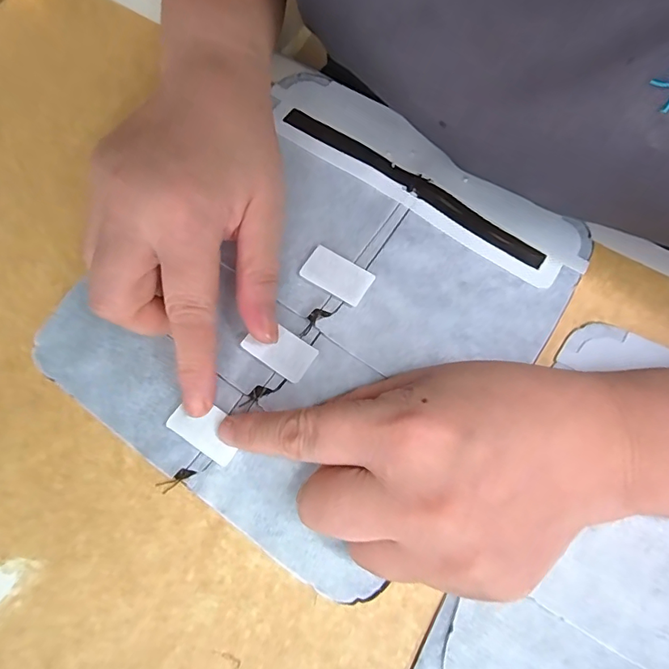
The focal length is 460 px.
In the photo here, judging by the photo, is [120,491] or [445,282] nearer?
[120,491]

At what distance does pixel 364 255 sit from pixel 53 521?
0.599ft

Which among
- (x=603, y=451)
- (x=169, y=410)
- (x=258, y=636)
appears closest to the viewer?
(x=603, y=451)

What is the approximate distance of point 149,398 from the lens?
0.686 ft

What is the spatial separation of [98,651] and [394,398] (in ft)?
0.503

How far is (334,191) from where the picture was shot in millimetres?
239

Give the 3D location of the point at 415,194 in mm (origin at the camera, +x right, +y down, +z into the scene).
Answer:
(42, -73, 237)

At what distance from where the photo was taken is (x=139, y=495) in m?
0.197

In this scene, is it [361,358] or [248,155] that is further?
[361,358]

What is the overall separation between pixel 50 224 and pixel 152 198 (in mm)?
101

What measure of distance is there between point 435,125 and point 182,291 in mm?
133

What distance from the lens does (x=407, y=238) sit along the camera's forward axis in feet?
0.753

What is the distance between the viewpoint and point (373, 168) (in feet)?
0.794

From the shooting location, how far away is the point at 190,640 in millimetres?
180

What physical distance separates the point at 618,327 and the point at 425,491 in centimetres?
14.3

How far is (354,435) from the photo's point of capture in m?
0.154

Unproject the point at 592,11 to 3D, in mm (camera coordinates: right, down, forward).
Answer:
(86, -107, 151)

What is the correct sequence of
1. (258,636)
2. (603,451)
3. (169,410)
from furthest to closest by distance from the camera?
(169,410), (258,636), (603,451)

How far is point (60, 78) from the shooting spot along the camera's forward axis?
26.5 centimetres

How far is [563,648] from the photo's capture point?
0.571ft

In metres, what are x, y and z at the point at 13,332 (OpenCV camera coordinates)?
(-0.154, -0.001, 0.219)

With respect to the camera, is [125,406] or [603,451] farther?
[125,406]

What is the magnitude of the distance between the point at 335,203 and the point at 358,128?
52 millimetres
